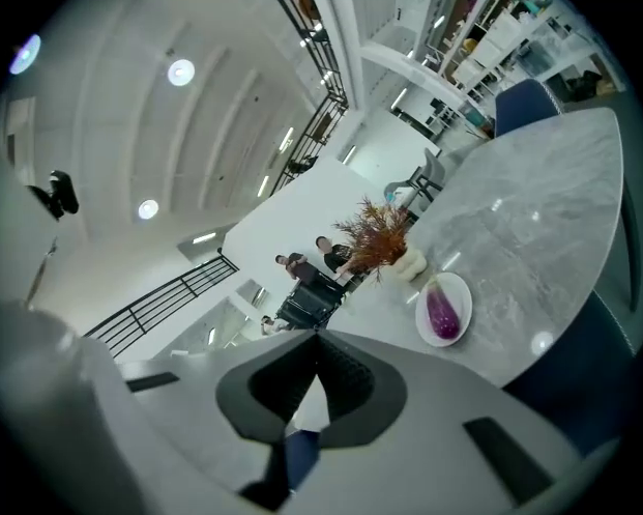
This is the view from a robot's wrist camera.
How far is the point at column 384, row 309 from where the picture was taken in meters? Number only.

0.5

How far is the point at column 302, row 277 from where the picture was taken in meters? Number only.

3.3

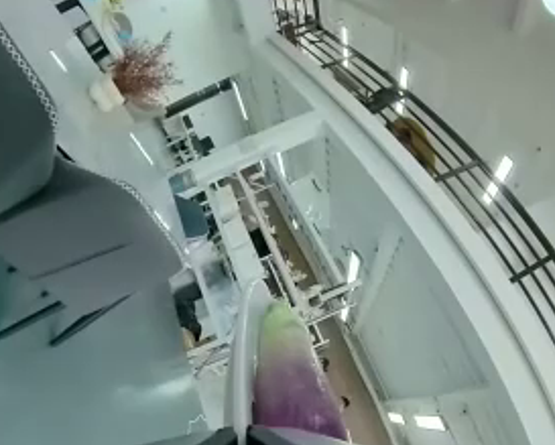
How far is the point at column 450, row 277 from where the picture was taken in meters? Number only.

2.6

How far is the point at column 419, row 208 from where the picture was taken in meters? Number only.

3.1

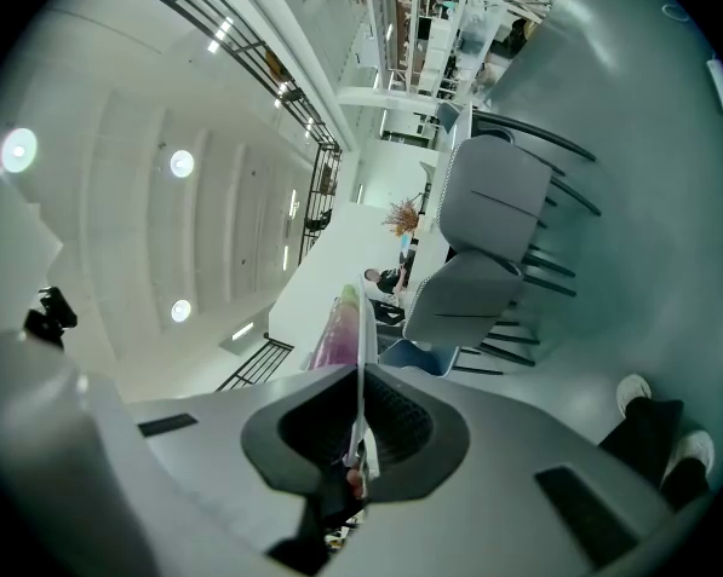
How far is the point at column 361, row 121 from where the picture was taken in meters? Number only.

4.3

How far is the point at column 439, row 284 from where the picture was taken in meters? Number only.

0.6

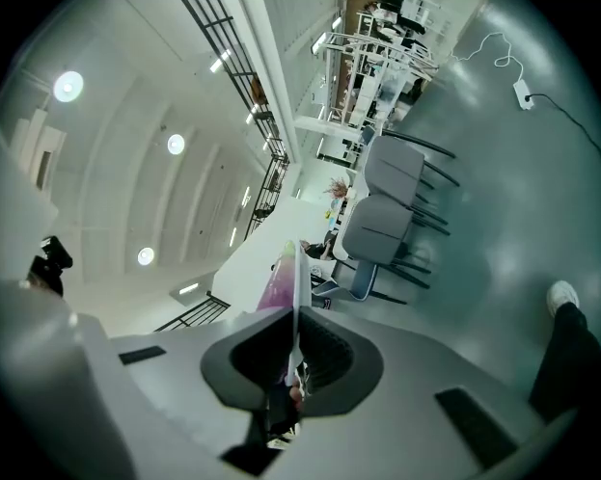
How far is the point at column 368, row 137 from where the picture was taken in meters? Number only.

1.3

How far is the point at column 416, row 317 from where the picture was taken in meters? Number only.

1.0

